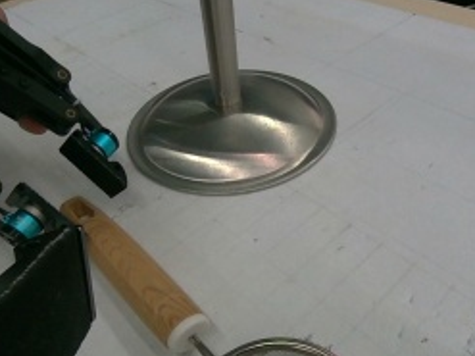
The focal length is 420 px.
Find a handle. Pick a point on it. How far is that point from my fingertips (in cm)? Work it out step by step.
Where the fingertips would meet: at (272, 247), depth ≈ 11.2 cm
Handle: at (164, 308), depth ≈ 17.7 cm
Ahead = object depth - fingertip depth = 17.7 - 11.2 = 6.5 cm
Right of the fingertips ≈ -4.1 cm
Down from the fingertips ≈ 3.0 cm
Total distance = √(ahead² + right² + down²) = √(6.5² + (-4.1)² + 3.0²) = 8.2 cm
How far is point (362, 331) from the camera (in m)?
0.184
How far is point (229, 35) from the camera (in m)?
0.255
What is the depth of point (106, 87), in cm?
35.4
